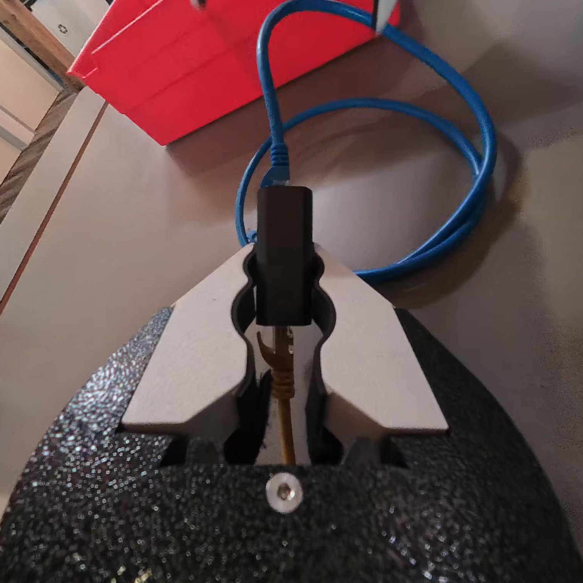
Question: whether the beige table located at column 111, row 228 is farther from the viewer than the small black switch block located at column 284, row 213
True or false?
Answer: true

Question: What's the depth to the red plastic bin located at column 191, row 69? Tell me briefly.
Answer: Somewhere near 262 millimetres.

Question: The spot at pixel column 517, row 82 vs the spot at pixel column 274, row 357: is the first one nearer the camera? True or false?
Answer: false

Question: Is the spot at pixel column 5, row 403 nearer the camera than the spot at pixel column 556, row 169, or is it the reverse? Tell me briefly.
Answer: The spot at pixel column 556, row 169.

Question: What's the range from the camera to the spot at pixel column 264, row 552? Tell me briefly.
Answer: Estimated at 45 millimetres.

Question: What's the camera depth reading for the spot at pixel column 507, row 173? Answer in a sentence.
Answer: I'd estimate 158 millimetres.

